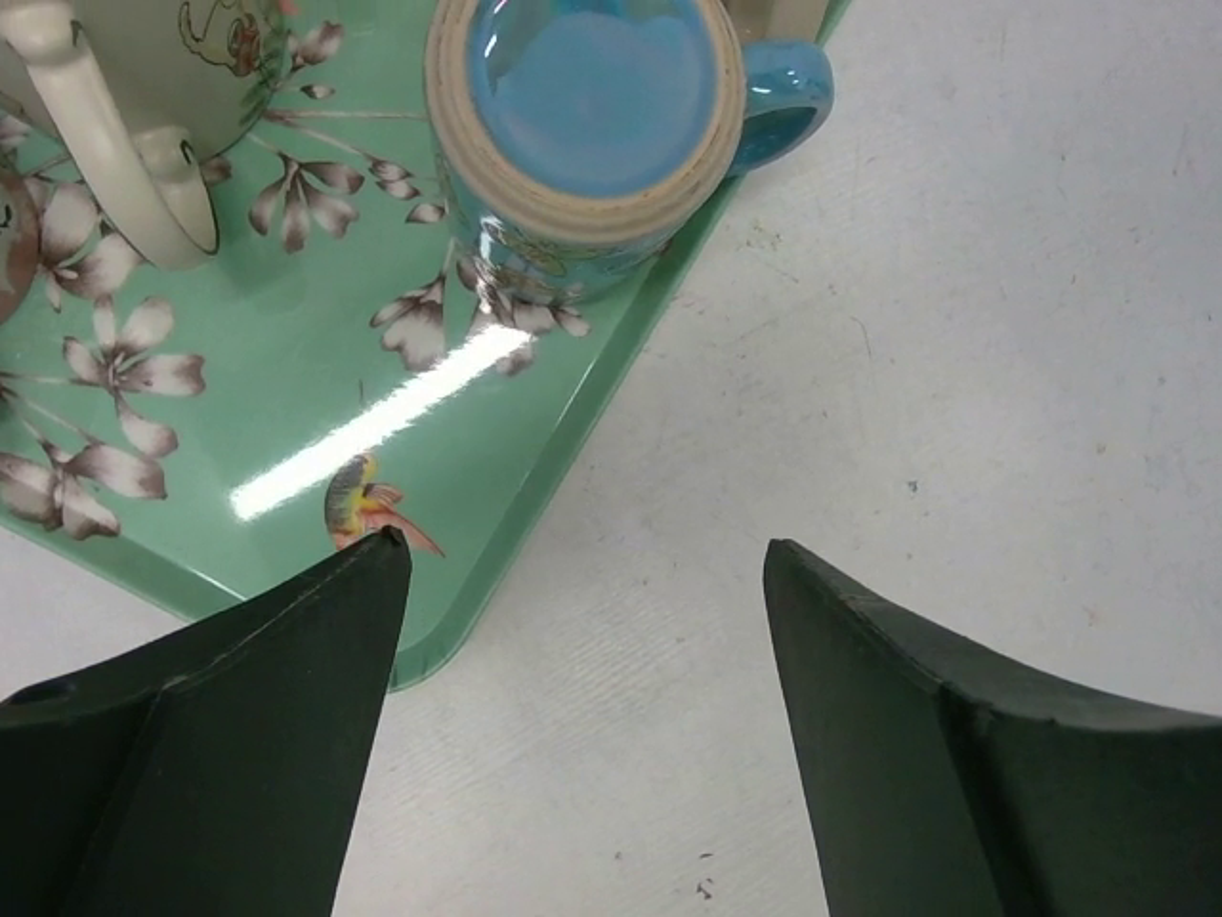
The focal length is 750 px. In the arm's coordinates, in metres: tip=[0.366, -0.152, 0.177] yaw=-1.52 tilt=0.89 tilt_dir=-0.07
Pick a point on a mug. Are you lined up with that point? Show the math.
Mug: pixel (592, 119)
Going straight down, the gripper lands at: (546, 506)
Gap right in the image ≈ 0.006 m
Gap up in the image ≈ 0.105 m
Image right, in the arm's axes = (cos(yaw), sin(yaw)) = (cos(-1.52), sin(-1.52)) = (0.051, -0.999)
Image up, in the arm's axes = (-sin(yaw), cos(yaw)) = (0.999, 0.051)
Move = gap right · image right + gap up · image up = 0.006 · (0.051, -0.999) + 0.105 · (0.999, 0.051) = (0.105, -0.001) m
New position = tip + move = (0.366, -0.152) + (0.105, -0.001) = (0.471, -0.153) m
Distance to move = √(0.105² + (-0.001)²) = 0.105 m
Lined up (within 0.02 m)? 0.105 ≥ 0.02, so no
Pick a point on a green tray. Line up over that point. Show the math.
Green tray: pixel (184, 415)
Going straight down, the gripper lands at: (546, 506)
Gap right in the image ≈ -0.138 m
Gap up in the image ≈ 0.035 m
Image right, in the arm's axes = (cos(yaw), sin(yaw)) = (cos(-1.52), sin(-1.52)) = (0.051, -0.999)
Image up, in the arm's axes = (-sin(yaw), cos(yaw)) = (0.999, 0.051)
Move = gap right · image right + gap up · image up = -0.138 · (0.051, -0.999) + 0.035 · (0.999, 0.051) = (0.028, 0.140) m
New position = tip + move = (0.366, -0.152) + (0.028, 0.140) = (0.394, -0.012) m
Distance to move = √(0.028² + 0.140²) = 0.143 m
Lined up before moving (within 0.02 m)? 0.143 ≥ 0.02, so no
